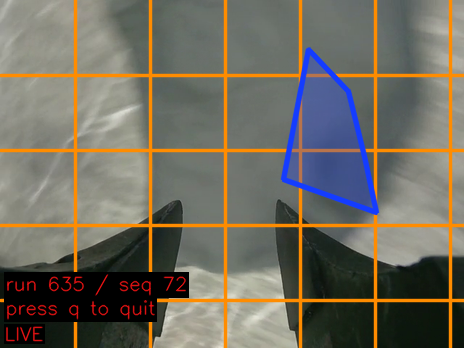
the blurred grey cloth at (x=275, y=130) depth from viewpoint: 262 millimetres
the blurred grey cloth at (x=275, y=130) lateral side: right
